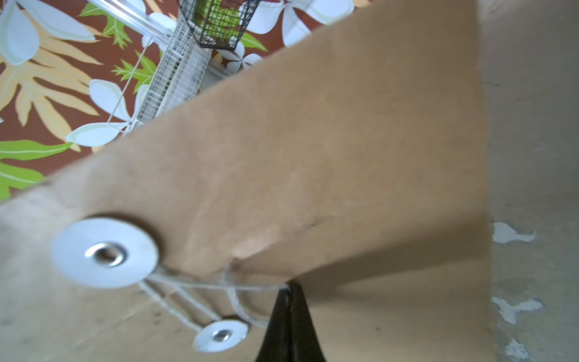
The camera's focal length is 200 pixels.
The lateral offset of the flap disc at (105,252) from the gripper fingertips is 6cm left.
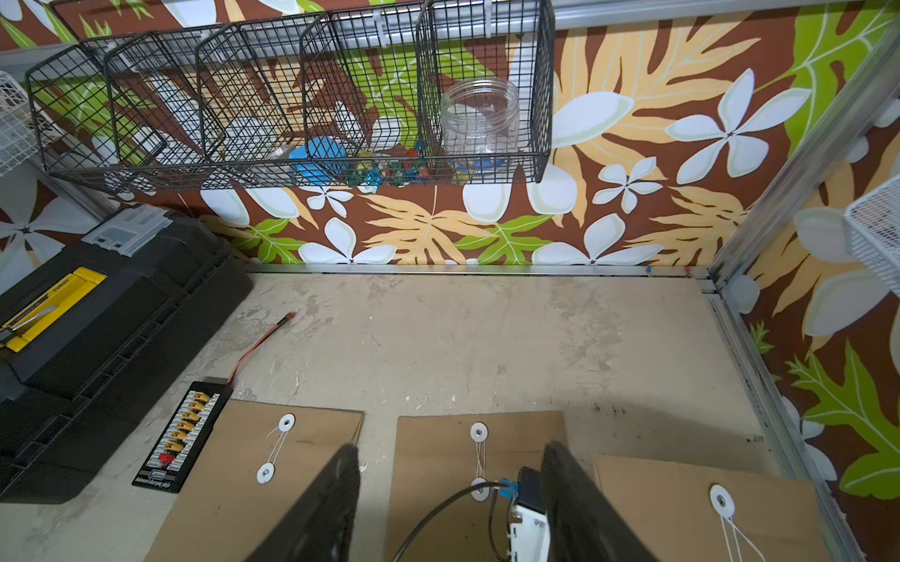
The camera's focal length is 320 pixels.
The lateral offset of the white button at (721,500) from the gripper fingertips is 25cm right.
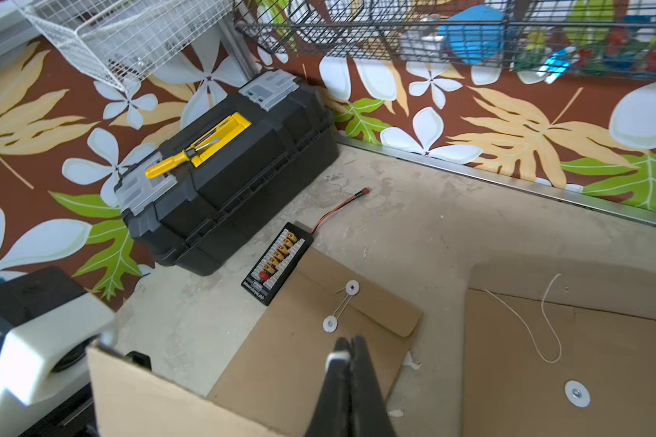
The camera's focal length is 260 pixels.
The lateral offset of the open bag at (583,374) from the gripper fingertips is 28cm right.
